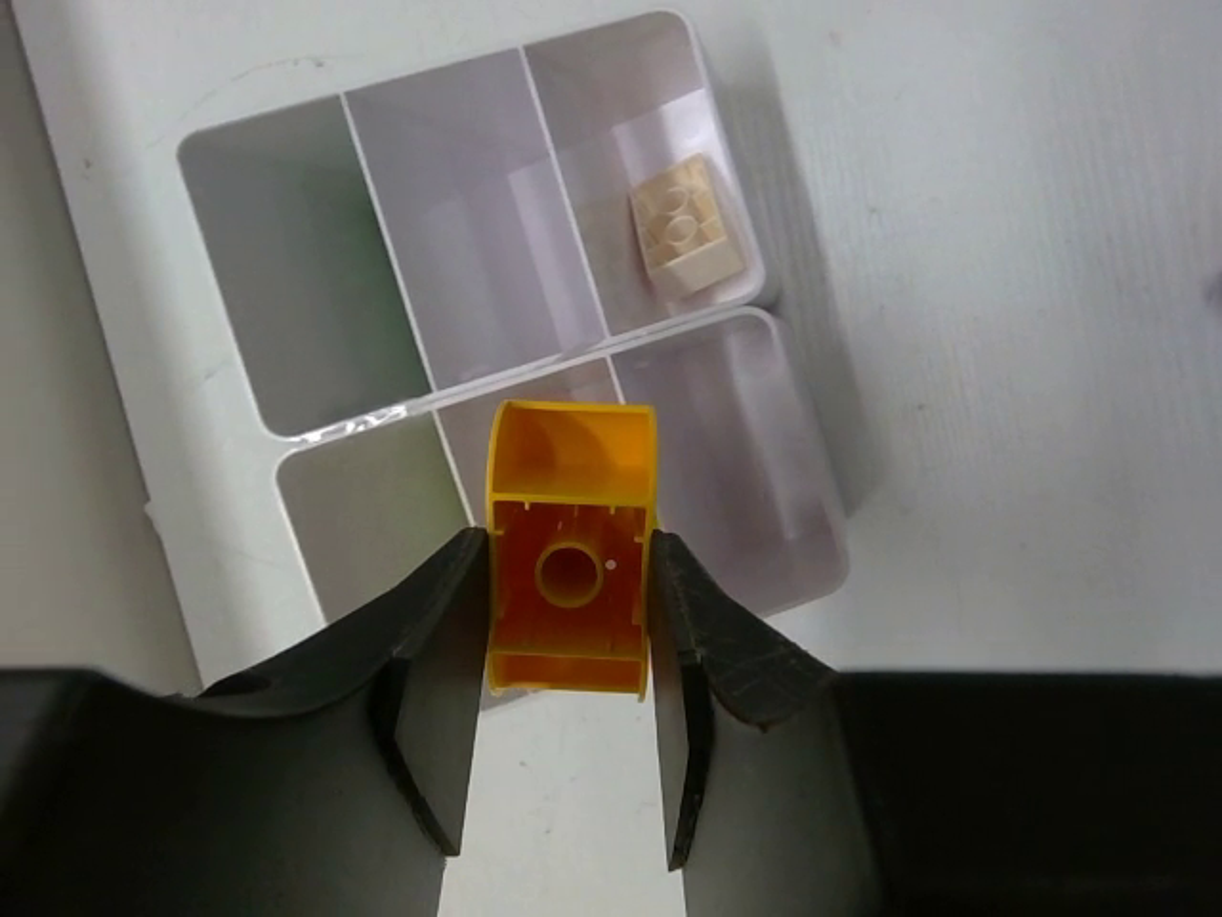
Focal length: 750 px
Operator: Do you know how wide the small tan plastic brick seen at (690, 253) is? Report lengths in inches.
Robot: Around 1.2in, I'd say.
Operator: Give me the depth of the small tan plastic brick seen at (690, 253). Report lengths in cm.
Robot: Estimated at 27.5cm.
